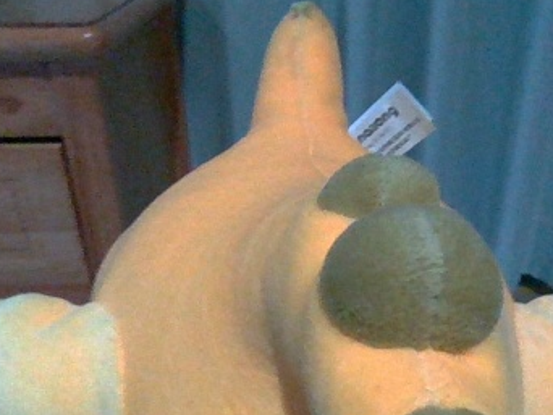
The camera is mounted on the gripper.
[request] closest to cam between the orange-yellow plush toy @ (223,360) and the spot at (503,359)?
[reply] The spot at (503,359).
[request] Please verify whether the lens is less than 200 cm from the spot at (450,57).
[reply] Yes.
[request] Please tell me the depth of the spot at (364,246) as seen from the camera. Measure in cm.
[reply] About 7 cm.
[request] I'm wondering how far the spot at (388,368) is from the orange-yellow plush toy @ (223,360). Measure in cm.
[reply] About 6 cm.
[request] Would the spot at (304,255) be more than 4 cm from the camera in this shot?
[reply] Yes.
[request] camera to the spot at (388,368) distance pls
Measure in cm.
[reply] About 7 cm.
